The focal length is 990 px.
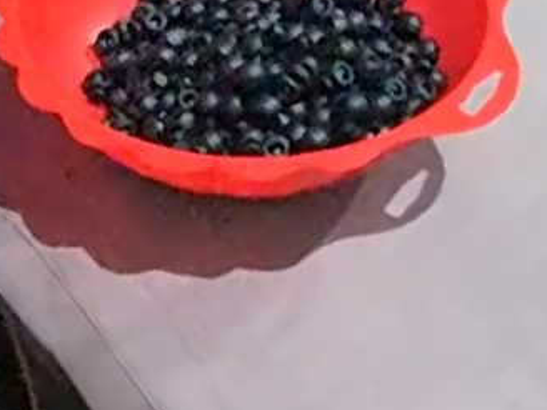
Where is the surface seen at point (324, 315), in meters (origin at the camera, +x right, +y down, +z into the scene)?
(0.023, 0.050, 0.445)

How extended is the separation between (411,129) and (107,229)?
16.5cm

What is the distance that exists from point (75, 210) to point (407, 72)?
18.2 centimetres

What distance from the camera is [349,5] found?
528 millimetres

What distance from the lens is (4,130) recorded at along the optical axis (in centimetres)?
51.1

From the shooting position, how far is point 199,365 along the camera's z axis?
0.429 m

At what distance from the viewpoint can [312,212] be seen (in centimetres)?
49.6

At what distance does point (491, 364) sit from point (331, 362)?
72 mm

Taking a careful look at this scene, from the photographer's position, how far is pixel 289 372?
42.6 cm

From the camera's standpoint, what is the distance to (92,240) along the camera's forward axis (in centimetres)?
50.0

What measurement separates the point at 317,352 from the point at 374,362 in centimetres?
2.5

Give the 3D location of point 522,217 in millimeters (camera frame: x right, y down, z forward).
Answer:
(123, 6, 490)

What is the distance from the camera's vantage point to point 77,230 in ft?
1.643

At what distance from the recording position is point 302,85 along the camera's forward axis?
1.563 ft

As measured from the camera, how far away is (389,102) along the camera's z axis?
0.475 metres

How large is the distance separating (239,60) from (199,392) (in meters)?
0.165

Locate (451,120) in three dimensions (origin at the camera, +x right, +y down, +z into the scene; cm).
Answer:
(8.0, -3.7, 44.5)

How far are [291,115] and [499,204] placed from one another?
0.379 feet
